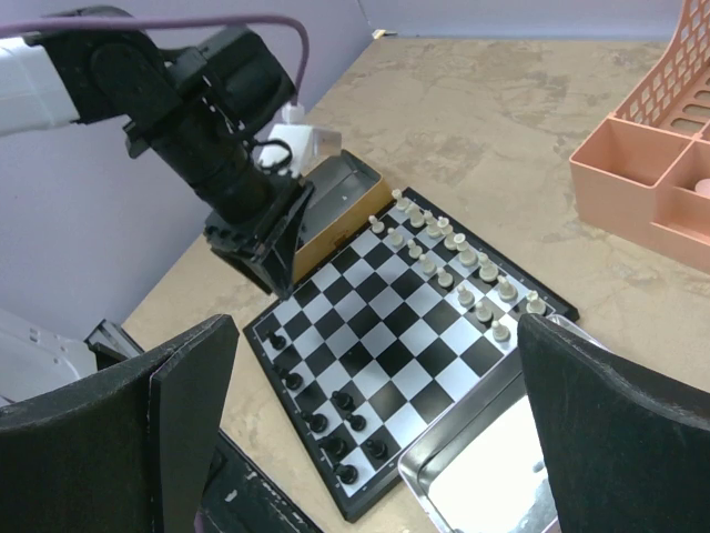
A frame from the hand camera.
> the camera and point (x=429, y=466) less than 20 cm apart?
No.
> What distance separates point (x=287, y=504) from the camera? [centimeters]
47.0 cm.
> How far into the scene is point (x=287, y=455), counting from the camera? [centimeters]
50.3 cm.
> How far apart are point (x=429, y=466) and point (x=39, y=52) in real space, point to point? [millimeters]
422 mm.
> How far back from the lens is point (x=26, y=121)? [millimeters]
322 mm.
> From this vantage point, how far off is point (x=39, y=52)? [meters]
0.305 m.
